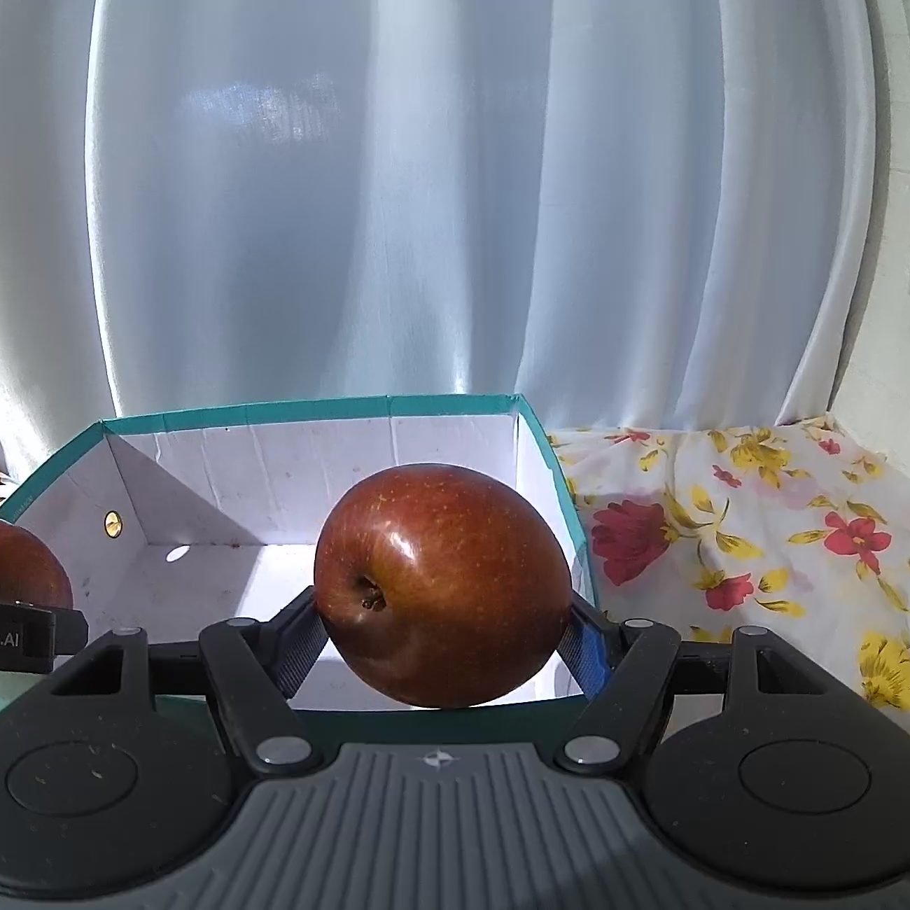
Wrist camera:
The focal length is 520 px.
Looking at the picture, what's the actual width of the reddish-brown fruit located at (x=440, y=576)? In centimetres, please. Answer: Approximately 6 centimetres
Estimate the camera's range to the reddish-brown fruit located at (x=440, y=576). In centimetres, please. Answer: Approximately 10 centimetres
